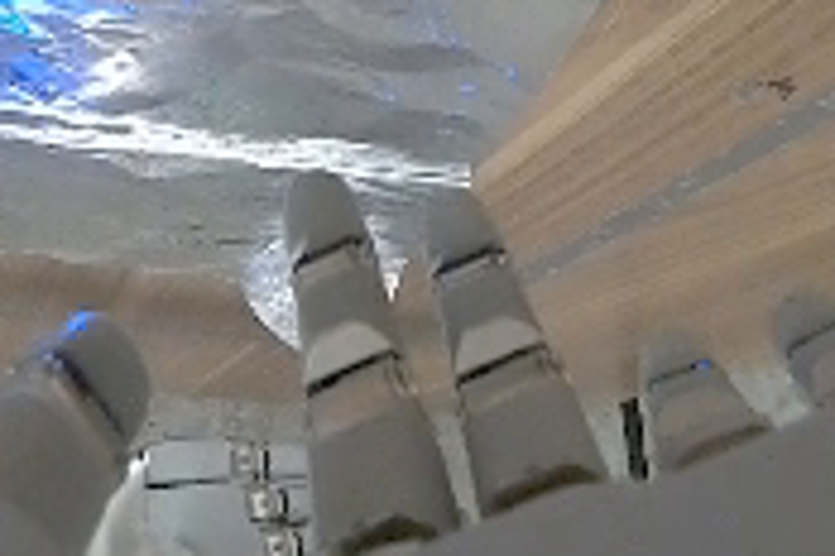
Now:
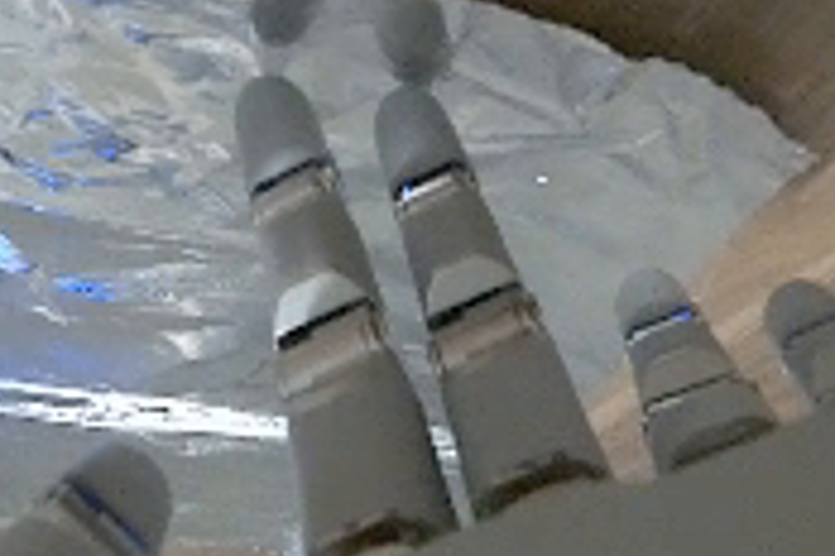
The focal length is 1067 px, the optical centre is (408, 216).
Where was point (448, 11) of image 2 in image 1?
out of view
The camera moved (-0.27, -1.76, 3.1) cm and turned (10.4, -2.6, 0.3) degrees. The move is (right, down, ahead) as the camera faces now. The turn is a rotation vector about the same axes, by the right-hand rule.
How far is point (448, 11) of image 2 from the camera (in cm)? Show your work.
Same point in image 1: out of view, so can't triangulate
Estimated depth ≈ 17.3 cm
